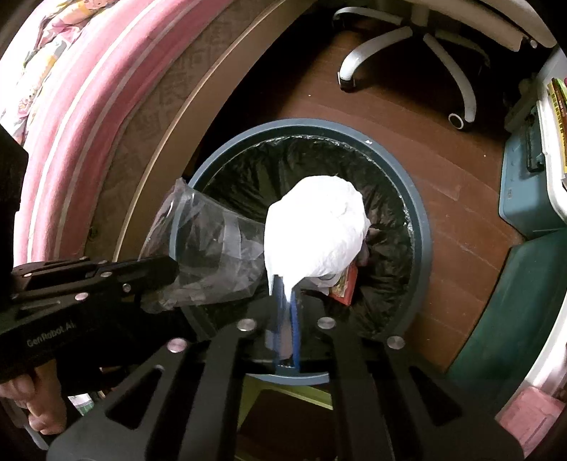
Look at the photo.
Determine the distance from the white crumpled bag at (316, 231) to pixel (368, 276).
0.233 m
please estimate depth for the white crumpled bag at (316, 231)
0.124 m
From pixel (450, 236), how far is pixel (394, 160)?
0.377 m
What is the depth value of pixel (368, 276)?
0.316 m
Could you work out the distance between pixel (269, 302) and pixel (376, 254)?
0.250 m
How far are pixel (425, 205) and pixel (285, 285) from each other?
0.467 m
